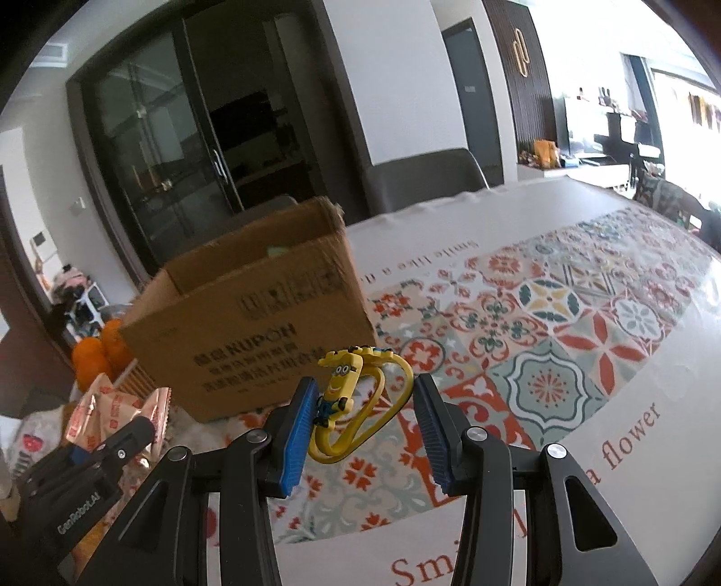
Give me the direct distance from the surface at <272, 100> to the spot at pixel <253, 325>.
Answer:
Around 340.8 cm, point to point.
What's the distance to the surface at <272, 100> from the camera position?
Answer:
The camera is 239.7 cm from the surface at <272, 100>.
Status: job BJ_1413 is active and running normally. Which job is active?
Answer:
The active job is BJ_1413.
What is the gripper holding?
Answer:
A yellow looped object with a cartoon face
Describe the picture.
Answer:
A black robot gripper with a yellow looped object between its fingers is over a table with a colorful patterned tile-style covering, with an open cardboard box, some orange fruit and a shiny wrapper nearby, and a room with glass doors behind.
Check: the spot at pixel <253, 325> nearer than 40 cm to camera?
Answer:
Yes.
